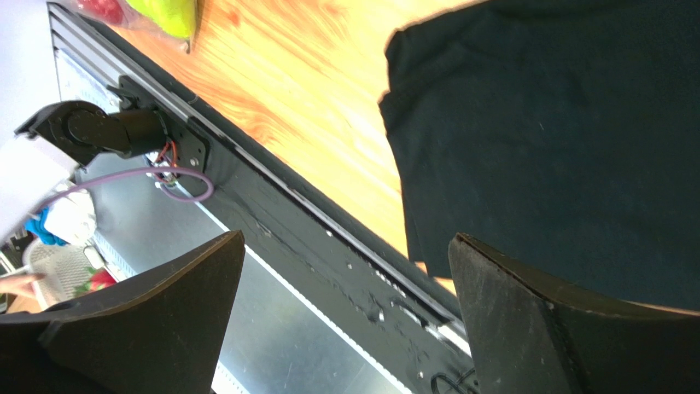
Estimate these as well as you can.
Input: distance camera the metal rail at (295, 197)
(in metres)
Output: About 0.428 metres
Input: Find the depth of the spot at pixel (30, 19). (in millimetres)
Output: About 578 millimetres
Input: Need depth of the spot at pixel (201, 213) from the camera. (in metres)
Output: About 0.541 metres
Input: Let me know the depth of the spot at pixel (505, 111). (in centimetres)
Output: About 25.2 centimetres
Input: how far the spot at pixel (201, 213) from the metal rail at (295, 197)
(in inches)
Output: About 7.8 inches
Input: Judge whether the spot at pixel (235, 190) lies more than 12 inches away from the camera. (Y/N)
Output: Y
